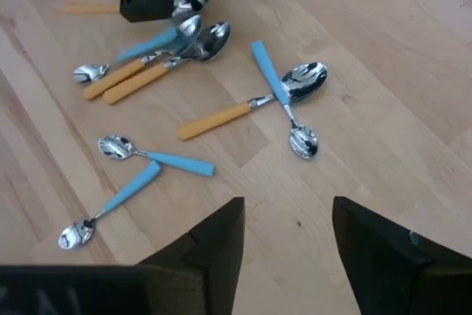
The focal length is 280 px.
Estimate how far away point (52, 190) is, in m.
0.366
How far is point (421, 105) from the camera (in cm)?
30.7
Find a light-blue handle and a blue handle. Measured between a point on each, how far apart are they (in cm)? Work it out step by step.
Light-blue handle: pixel (258, 49), depth ≈ 33.8 cm
Blue handle: pixel (151, 171), depth ≈ 33.8 cm
Difference in the image plane ≈ 19.4 cm
Depth difference = 33.8 - 33.8 = 0.0 cm
Total distance = √(difference in the image plane² + depth difference²) = √(19.4² + 0.0²) = 19.4 cm
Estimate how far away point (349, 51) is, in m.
0.331
